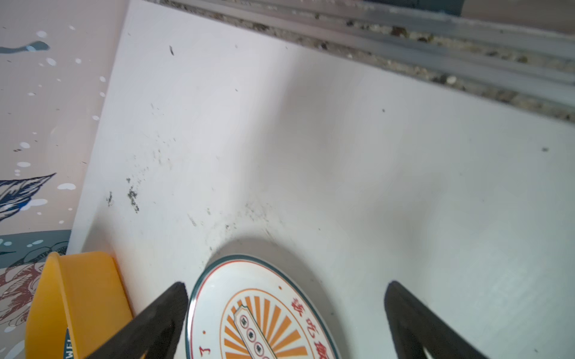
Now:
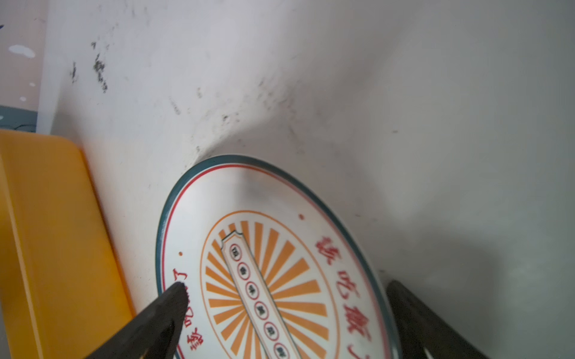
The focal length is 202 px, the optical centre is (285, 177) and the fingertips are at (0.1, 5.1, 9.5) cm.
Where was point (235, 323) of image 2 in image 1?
out of view
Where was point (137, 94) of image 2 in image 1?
[163, 213]
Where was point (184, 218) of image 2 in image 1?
[205, 303]
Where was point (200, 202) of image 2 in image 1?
[216, 289]
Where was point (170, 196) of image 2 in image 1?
[195, 287]
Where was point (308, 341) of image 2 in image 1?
out of view
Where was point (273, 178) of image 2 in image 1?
[260, 266]
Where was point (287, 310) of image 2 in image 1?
[283, 357]
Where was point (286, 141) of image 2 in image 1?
[265, 238]
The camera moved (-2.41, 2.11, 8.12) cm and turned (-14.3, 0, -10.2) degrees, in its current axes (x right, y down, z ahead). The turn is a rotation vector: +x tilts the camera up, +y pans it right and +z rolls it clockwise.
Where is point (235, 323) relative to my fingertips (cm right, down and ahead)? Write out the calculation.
Match in image 1: out of view, so can't triangulate
Depth: about 14.1 cm
Right of the camera: about -3.5 cm
Down from the camera: about 9.5 cm
Offset = (right, down, depth) - fingertips = (-3.5, 9.5, 14.1) - (0.1, 5.1, 9.5) = (-3.6, 4.4, 4.6) cm
Between the fingers? no
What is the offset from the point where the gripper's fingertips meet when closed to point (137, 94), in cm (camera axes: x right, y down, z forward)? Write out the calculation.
Match in image 1: (163, 213)
Lens distortion: small, but non-square pixels can throw off triangulation
Depth: about 19.2 cm
Right of the camera: about -14.2 cm
Down from the camera: about -7.4 cm
Offset = (right, down, depth) - fingertips = (-14.2, -7.4, 19.2) - (0.1, 5.1, 9.5) = (-14.3, -12.5, 9.7) cm
Between the fingers? no
